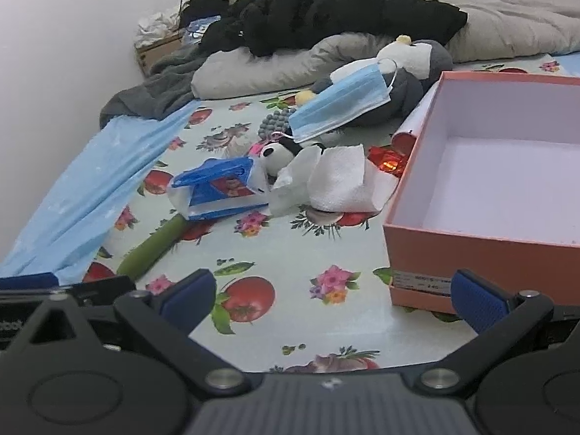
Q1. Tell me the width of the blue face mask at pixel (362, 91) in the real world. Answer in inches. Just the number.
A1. 2.6

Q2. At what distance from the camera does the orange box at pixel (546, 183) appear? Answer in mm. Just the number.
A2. 460

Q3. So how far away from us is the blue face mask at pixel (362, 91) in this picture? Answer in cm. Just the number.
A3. 56.0

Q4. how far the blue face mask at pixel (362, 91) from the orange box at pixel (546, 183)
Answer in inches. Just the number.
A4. 12.2

